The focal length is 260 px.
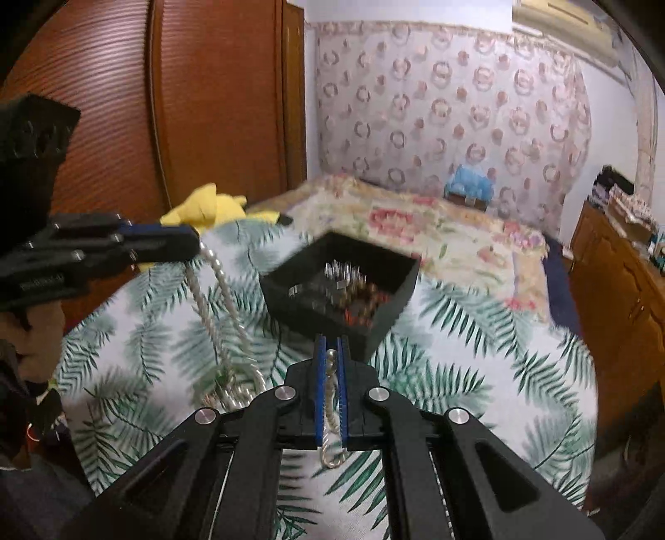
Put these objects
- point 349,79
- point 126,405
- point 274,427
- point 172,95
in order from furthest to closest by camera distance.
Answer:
point 349,79, point 172,95, point 126,405, point 274,427

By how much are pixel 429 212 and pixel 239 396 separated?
1.230 metres

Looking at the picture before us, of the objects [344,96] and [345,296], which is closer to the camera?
[345,296]

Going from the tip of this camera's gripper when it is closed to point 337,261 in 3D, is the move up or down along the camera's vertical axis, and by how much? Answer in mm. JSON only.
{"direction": "up", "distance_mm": 62}

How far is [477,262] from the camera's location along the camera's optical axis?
2.808ft

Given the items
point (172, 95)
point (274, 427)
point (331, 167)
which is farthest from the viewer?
point (331, 167)

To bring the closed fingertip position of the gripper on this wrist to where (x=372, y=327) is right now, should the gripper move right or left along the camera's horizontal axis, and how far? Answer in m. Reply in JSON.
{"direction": "right", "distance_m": 0.032}

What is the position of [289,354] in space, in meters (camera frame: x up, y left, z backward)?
(-0.075, 0.043, -0.251)

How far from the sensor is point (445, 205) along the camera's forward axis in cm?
122.1

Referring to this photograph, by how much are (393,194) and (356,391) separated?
143.4 centimetres

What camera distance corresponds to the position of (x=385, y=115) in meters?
1.715

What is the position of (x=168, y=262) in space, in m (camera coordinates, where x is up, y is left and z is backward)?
(0.010, 0.093, -0.125)

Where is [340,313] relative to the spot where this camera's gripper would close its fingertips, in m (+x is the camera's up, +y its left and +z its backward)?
(0.000, -0.010, -0.155)

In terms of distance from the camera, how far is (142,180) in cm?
71.9

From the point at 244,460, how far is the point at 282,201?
1221mm

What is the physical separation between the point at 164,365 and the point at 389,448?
0.892 ft

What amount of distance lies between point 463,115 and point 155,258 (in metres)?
2.081

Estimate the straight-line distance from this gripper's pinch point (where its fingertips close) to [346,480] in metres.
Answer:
0.121

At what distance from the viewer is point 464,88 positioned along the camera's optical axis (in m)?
1.282

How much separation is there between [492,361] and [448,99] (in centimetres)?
198.3

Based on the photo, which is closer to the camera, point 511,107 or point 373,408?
point 373,408

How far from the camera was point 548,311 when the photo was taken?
63.4cm

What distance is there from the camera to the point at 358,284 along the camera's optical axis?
0.990 ft

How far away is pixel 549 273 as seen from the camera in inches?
31.65

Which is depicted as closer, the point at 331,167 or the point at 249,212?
the point at 249,212

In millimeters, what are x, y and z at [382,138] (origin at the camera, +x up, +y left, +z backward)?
(1163, -424, -1845)

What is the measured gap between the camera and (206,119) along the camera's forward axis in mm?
819
